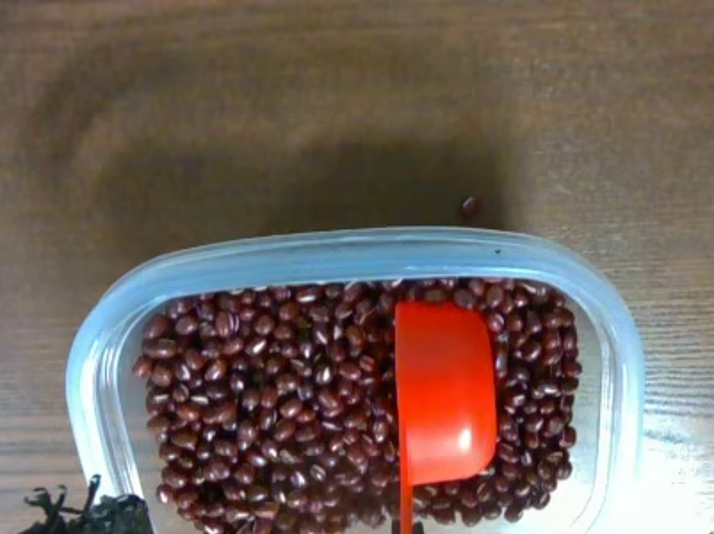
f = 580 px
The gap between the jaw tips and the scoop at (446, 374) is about 8 centimeters.
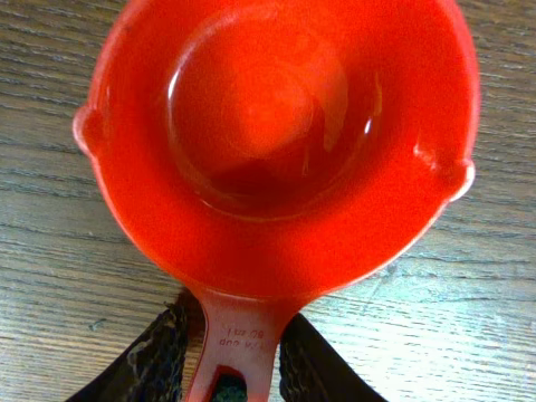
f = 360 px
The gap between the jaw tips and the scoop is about 5 centimeters.
